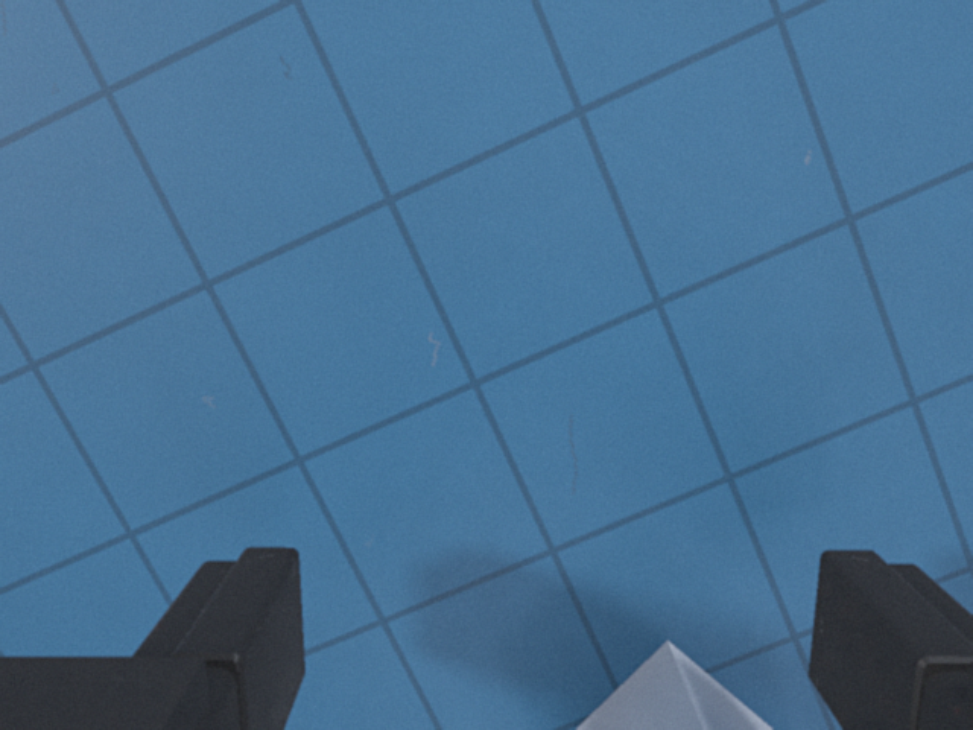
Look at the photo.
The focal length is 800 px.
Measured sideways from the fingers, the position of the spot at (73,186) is 7.4 centimeters to the left.
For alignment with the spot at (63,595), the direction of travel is left.
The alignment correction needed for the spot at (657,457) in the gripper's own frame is 1.8 centimeters to the right and 1.6 centimeters up.
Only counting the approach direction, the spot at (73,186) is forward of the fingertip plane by 2.2 centimeters.
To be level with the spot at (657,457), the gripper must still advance 2.2 centimeters.
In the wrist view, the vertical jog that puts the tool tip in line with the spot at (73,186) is 6.0 centimeters up.
